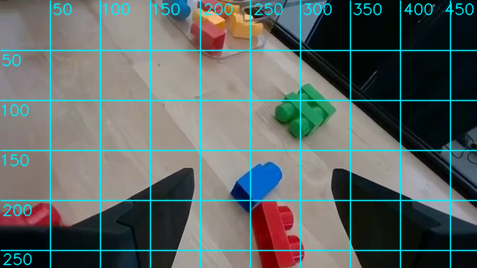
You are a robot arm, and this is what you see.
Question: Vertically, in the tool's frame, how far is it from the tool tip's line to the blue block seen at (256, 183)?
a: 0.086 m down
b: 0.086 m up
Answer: a

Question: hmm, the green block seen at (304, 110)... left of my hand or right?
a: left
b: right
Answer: b

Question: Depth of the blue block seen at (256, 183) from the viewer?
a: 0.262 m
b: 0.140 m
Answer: a

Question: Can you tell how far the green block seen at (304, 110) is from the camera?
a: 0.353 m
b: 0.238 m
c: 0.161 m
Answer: a

